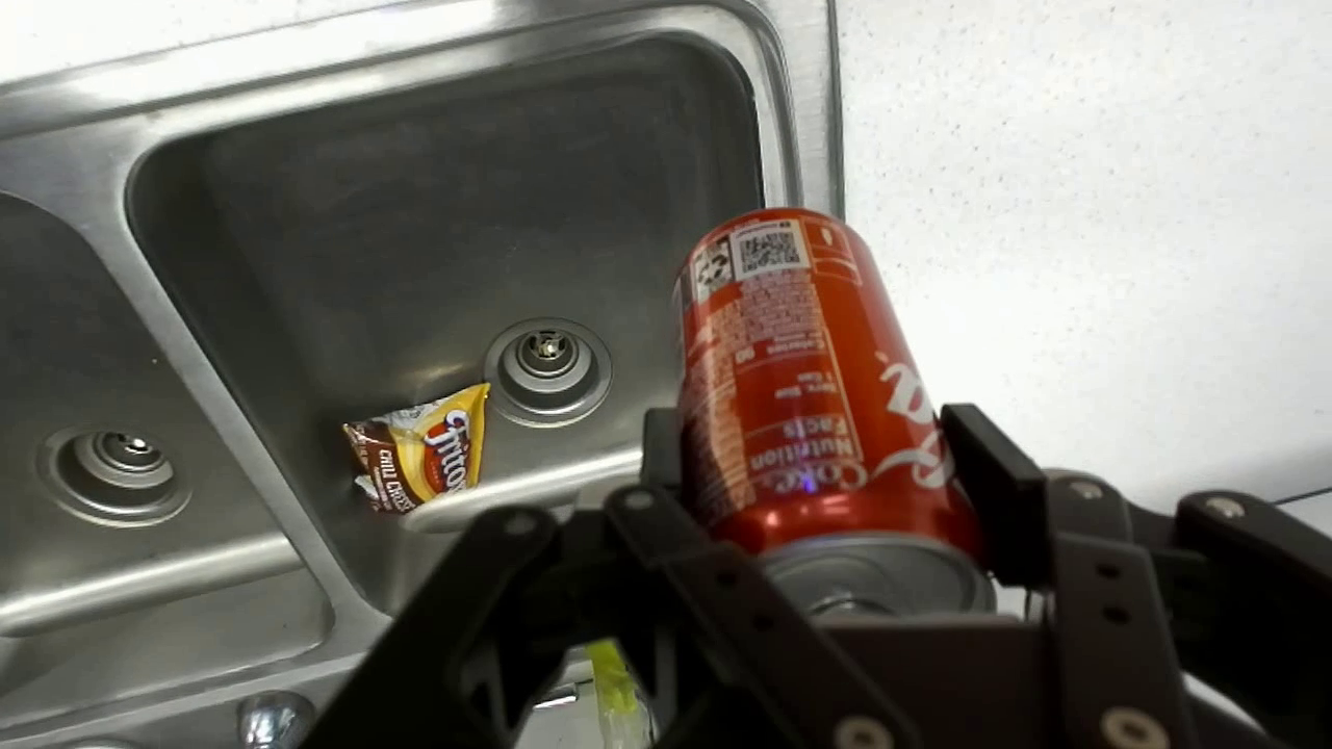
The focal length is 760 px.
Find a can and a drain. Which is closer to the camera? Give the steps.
Can: pixel (820, 485), depth ≈ 12.8 cm
Drain: pixel (547, 357), depth ≈ 64.4 cm
Comparison: 12.8 < 64.4
Answer: can
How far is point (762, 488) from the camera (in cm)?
13.1
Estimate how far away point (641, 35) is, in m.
0.409
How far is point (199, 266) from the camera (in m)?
0.464
